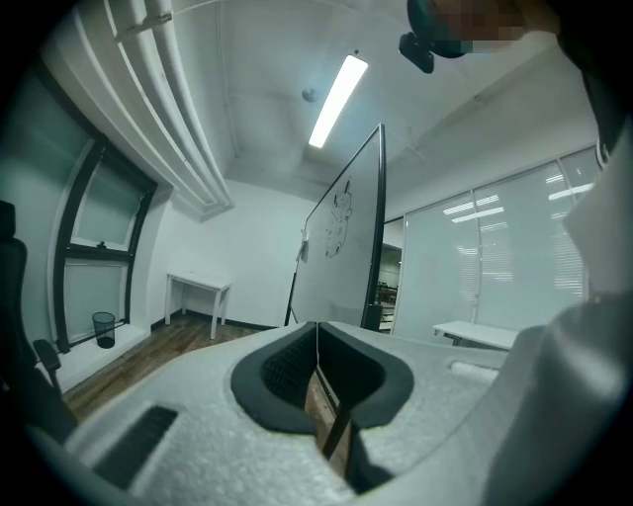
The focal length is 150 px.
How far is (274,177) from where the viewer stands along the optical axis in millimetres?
2727

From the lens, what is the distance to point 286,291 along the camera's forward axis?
8.347 feet

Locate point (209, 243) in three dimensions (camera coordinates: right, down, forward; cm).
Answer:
(-184.2, -12.8, 224.4)

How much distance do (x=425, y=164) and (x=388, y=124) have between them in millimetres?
935

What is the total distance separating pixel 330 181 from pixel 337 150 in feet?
2.27

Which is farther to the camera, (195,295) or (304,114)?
(195,295)

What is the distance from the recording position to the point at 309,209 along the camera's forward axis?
281.2 cm

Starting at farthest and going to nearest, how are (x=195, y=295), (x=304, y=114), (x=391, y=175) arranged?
1. (x=391, y=175)
2. (x=195, y=295)
3. (x=304, y=114)

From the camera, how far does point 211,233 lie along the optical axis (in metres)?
2.27

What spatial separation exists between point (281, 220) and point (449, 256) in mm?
2632

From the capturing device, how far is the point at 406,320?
184.4 cm

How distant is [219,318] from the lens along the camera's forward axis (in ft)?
7.14

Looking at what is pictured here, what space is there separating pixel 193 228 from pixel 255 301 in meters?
1.61

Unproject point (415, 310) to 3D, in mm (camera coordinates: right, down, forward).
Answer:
(1365, 826, 1760)

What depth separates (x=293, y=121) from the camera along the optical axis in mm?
1910

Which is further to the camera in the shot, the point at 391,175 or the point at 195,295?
the point at 391,175

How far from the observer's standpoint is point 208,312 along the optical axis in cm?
213.8
